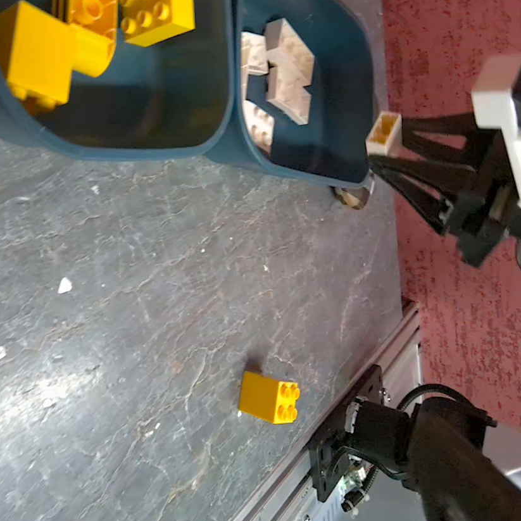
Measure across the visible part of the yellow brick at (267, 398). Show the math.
True size: about 4.7 cm
Edge pixels: (241, 392), (295, 405)
Apparent size = sqrt((295 - 241)^2 + (405 - 392)^2) = 56 px
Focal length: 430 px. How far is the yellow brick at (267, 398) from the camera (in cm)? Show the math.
Depth = focal length * true size / apparent size = 430 * 4.7 / 56 = 36.1 cm
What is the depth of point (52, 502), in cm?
25.2
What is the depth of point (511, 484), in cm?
7.2
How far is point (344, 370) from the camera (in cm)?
54.8
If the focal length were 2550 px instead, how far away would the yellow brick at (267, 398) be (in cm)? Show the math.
Depth = focal length * true size / apparent size = 2550 * 4.7 / 56 = 214.0 cm
